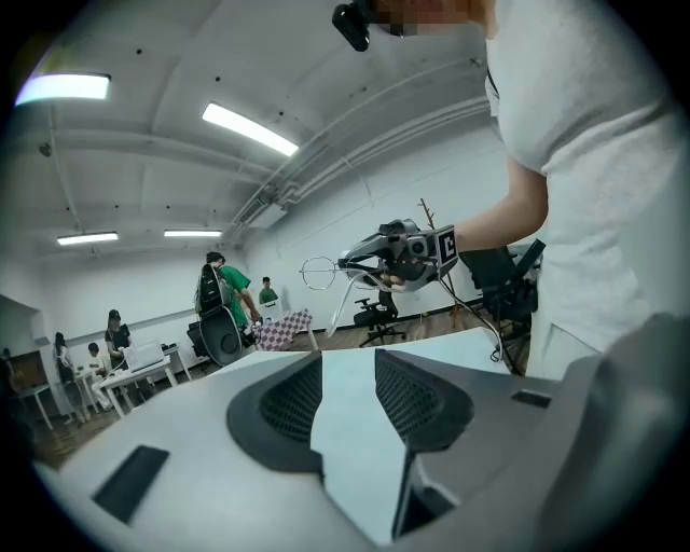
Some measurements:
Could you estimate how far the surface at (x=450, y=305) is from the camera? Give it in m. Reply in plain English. Approximately 2.38 m.
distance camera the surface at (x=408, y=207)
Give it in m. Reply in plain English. 2.59 m.
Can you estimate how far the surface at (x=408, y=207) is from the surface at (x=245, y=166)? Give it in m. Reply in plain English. About 2.99 m.
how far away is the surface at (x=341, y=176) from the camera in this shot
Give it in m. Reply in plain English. Its depth is about 3.02 m.
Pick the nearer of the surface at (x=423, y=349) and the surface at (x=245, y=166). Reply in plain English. That's the surface at (x=423, y=349).
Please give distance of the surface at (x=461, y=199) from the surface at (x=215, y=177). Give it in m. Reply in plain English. approx 4.30 m
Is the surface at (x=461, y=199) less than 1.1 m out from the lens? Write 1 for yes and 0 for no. 0
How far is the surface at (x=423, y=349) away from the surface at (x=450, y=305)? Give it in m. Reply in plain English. Best guess: 2.43 m.
